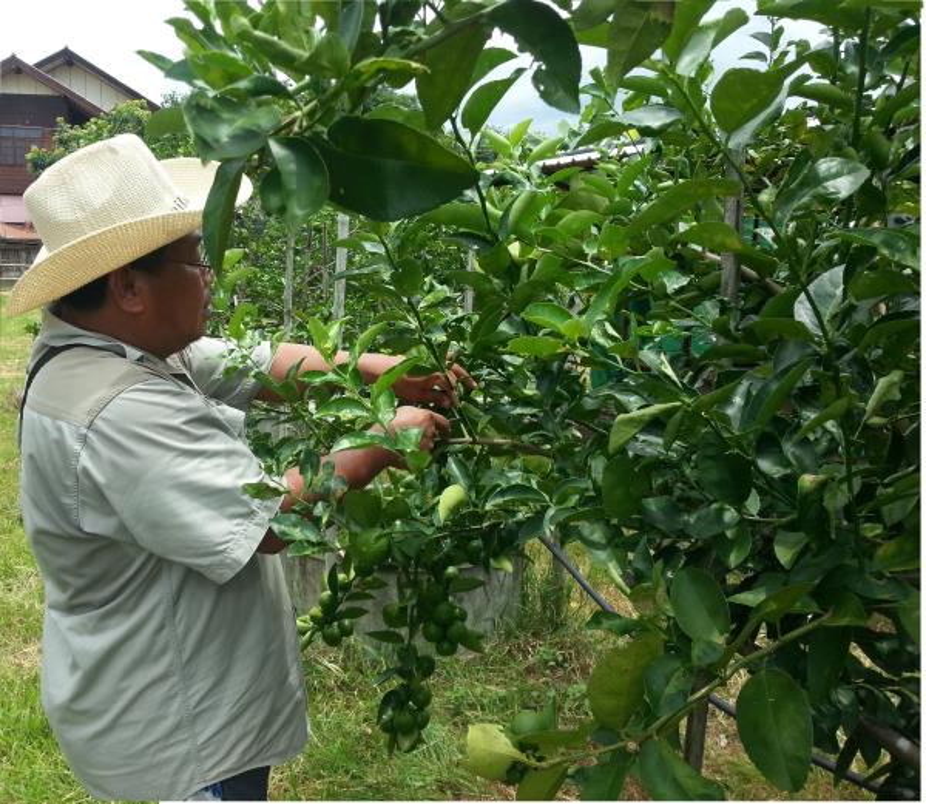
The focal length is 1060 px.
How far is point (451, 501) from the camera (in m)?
1.14
